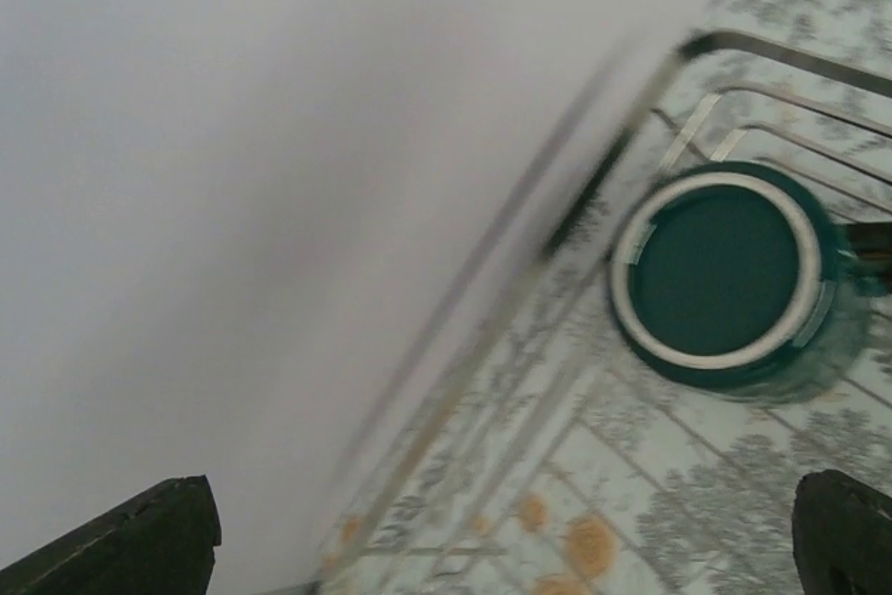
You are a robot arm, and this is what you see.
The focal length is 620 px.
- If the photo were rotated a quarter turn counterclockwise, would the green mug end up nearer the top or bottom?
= top
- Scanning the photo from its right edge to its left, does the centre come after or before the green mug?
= after
